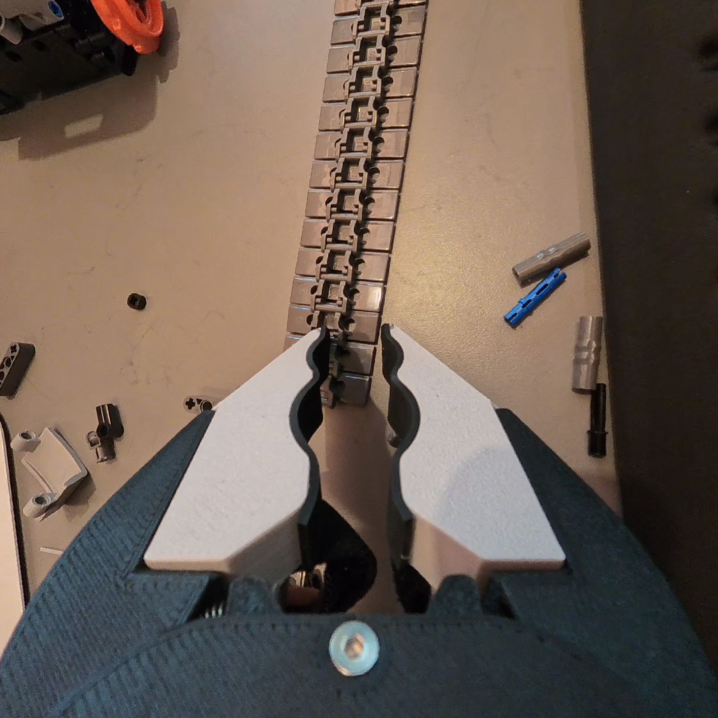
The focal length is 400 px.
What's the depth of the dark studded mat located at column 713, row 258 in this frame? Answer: 11.0 cm
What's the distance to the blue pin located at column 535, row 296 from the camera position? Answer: 13.6 cm
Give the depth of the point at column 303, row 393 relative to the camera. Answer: 9.9 cm
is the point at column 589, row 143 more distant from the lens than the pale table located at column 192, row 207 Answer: no
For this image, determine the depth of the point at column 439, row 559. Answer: 6.6 cm
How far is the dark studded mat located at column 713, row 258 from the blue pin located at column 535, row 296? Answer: 4.6 cm
